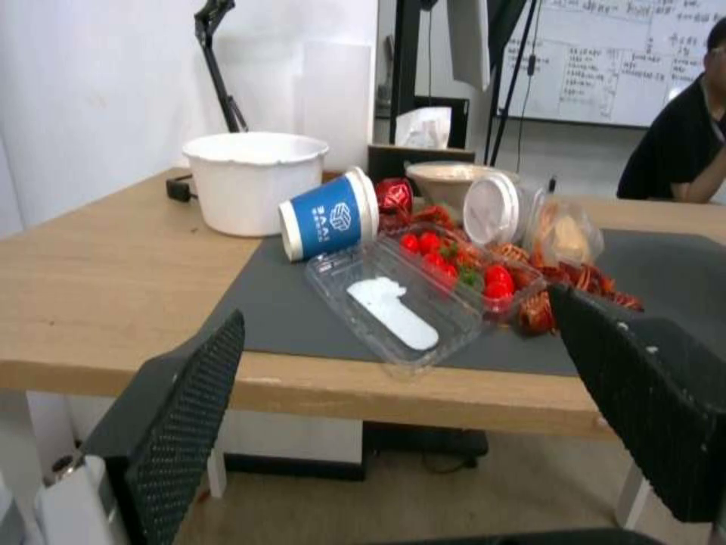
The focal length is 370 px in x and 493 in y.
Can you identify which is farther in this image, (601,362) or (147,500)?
(601,362)

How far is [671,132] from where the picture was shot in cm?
164.4

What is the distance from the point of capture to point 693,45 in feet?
7.788

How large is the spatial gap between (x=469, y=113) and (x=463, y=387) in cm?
265.2

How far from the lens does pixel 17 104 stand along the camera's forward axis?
841 millimetres

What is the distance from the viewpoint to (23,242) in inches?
18.55

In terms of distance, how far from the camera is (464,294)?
0.356m

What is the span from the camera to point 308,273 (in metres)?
0.415

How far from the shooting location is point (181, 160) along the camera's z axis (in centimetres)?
87.2

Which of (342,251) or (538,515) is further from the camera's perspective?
(538,515)

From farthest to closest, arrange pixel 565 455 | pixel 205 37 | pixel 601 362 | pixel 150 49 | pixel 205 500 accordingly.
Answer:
pixel 565 455 → pixel 205 500 → pixel 150 49 → pixel 205 37 → pixel 601 362

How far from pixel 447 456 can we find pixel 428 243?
0.930 m

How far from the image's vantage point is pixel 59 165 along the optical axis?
88.0cm

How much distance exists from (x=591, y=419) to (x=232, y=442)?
106.4cm

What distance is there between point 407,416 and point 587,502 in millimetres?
1168

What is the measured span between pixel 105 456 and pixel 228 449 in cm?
118.6

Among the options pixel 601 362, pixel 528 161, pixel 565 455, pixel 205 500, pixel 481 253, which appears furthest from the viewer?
pixel 528 161

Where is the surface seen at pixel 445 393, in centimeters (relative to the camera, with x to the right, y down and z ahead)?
(6.1, 6.6, 28.4)

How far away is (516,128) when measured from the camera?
109.02 inches

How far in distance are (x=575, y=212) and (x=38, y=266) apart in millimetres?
655

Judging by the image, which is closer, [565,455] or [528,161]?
[565,455]

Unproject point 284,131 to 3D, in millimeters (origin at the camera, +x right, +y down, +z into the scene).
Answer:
(-190, -259, 848)

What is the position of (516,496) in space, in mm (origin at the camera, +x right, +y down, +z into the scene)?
(465, 505, 1139)
